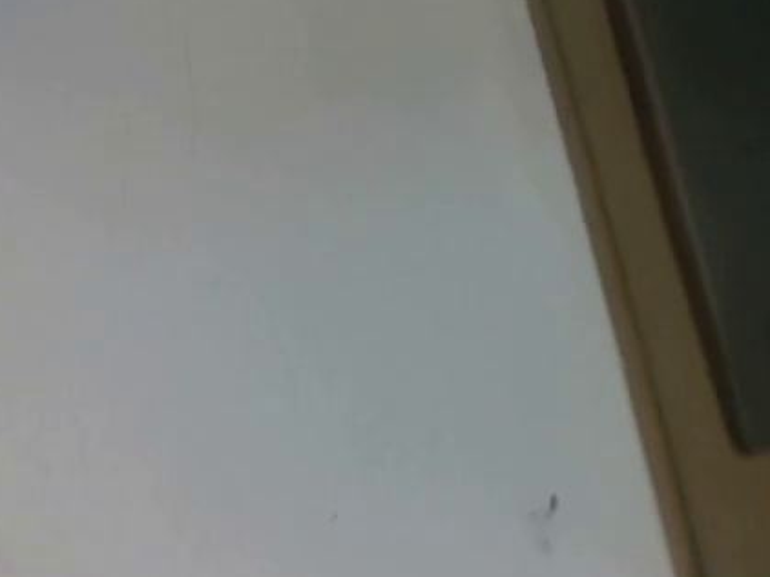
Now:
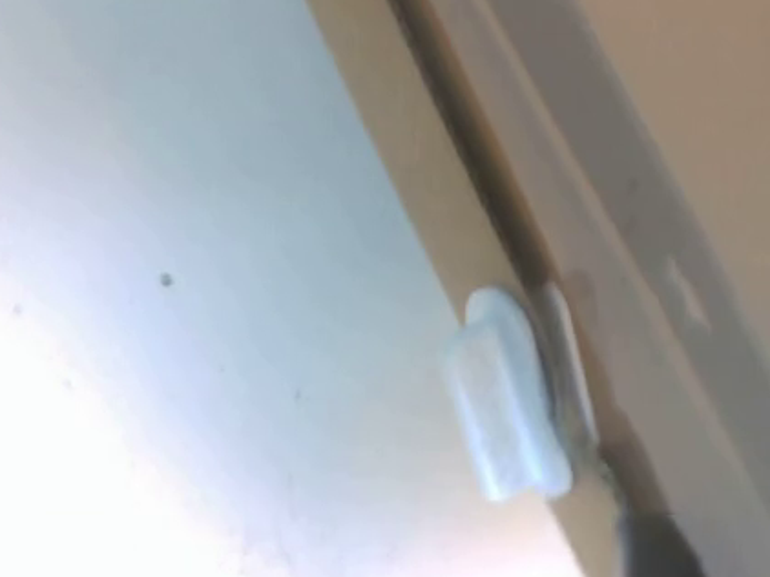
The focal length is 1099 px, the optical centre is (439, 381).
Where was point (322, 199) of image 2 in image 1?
[84, 293]
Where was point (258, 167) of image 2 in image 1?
out of view
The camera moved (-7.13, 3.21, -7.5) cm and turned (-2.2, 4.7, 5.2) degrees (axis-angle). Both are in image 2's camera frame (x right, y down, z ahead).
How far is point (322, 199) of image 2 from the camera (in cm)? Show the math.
Match in image 1: (84, 293)
Lens distortion: small
Without the rotation = (84, 293) rotated by (2.2, -4.7, -5.2) degrees = (-29, 285)
Disparity in x = -29 - 322 = -351 px
Pixels from centre = -29 - 439 = -468 px
Depth = (focal length * move right - pixels from centre * move ahead) / disparity = (1099 * (-7.13) - (-468) * (-7.5)) / (-351) = (-7835.87 - 3510) / (-351) = -11345.87 / (-351) = 32.3 cm
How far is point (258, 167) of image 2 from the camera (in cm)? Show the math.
Match in image 1: out of view, so can't triangulate
Estimated depth ~ 31.7 cm
